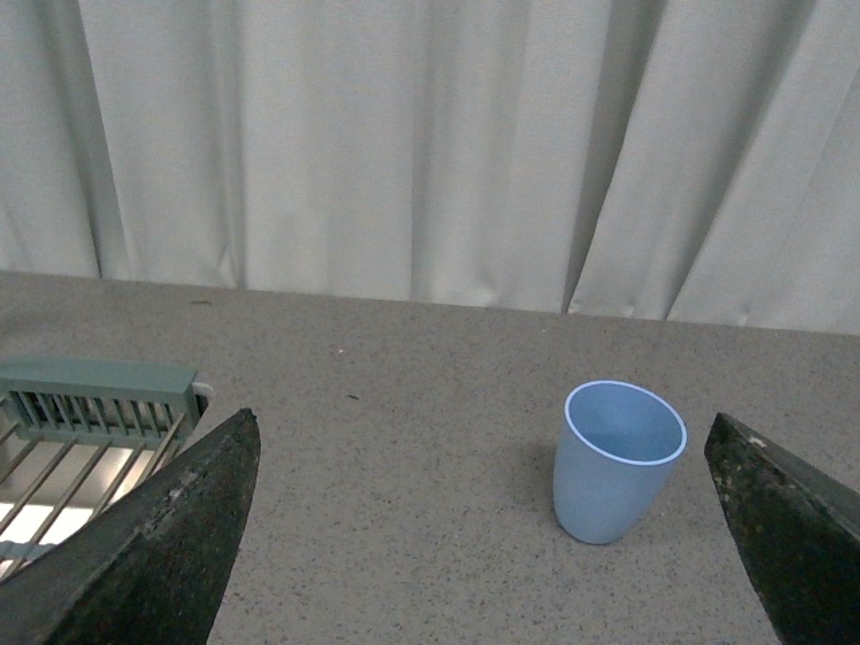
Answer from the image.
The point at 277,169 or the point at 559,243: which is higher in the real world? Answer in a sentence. The point at 277,169 is higher.
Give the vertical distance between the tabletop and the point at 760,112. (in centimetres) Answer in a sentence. Its height is 25.1 centimetres.
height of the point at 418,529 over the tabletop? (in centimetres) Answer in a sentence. It's 0.0 centimetres up.
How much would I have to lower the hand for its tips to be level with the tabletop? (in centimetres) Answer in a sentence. I'd estimate 26.8 centimetres.
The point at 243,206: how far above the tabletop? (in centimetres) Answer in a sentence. Its height is 10.4 centimetres.
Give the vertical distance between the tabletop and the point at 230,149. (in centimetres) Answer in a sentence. It's 16.6 centimetres up.
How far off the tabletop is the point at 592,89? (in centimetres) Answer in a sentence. It's 25.9 centimetres up.
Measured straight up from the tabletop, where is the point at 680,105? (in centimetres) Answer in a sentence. Its height is 25.1 centimetres.
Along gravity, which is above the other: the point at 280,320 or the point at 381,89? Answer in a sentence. The point at 381,89 is higher.
